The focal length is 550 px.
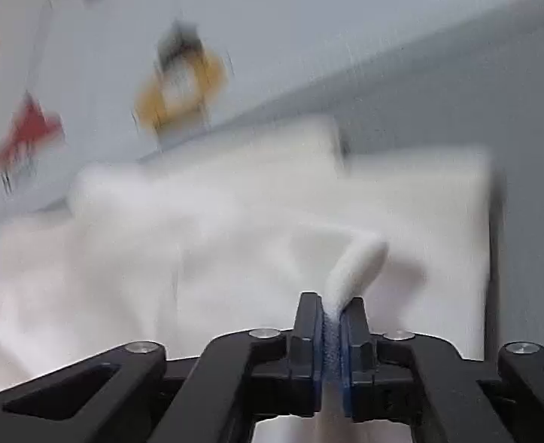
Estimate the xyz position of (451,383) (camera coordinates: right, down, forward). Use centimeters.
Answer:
(2.7, 2.6, 8.2)

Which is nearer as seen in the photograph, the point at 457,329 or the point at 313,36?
the point at 457,329

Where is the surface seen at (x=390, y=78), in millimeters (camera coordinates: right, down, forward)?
(54, -65, 249)

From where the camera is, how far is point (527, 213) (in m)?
0.197

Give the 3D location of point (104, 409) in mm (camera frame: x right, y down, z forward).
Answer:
(-24, 27, 74)

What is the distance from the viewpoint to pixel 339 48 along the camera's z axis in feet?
0.889

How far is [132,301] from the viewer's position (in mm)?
192

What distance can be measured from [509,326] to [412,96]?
0.111 m

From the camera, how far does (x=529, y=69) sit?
0.715 feet

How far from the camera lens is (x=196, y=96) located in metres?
0.304

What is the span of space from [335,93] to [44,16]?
0.305 metres

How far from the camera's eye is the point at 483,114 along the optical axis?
0.724 ft

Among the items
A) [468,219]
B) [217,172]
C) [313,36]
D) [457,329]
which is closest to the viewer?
[457,329]

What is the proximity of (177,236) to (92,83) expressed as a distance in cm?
21.0

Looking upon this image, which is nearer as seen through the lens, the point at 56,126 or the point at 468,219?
the point at 468,219

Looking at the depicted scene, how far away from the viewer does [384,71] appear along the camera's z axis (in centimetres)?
25.2

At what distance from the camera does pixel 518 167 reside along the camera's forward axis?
8.08 inches

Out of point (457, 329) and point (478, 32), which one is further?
point (478, 32)

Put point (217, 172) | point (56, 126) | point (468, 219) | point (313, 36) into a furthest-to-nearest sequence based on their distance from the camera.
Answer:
point (56, 126)
point (313, 36)
point (217, 172)
point (468, 219)

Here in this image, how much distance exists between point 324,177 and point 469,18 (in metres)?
0.116

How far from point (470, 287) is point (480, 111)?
8.8 cm

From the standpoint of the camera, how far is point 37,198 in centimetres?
33.5

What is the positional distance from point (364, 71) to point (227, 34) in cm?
9.7
